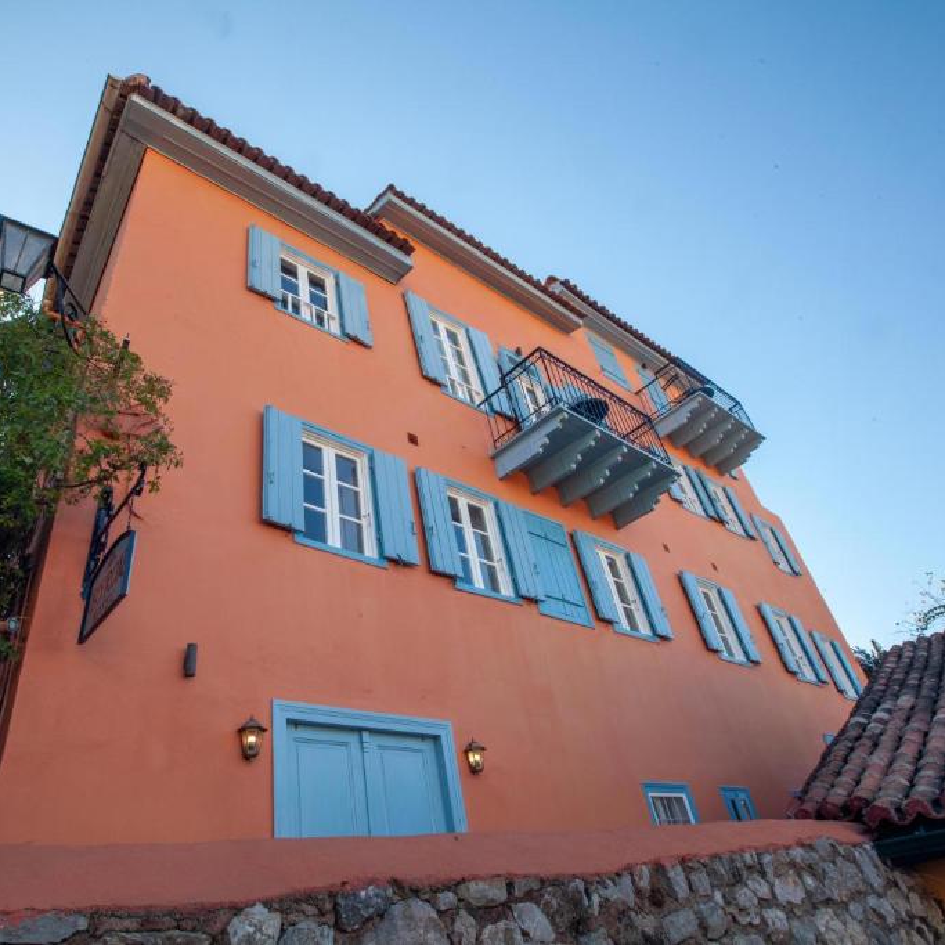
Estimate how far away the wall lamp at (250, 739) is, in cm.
434.4
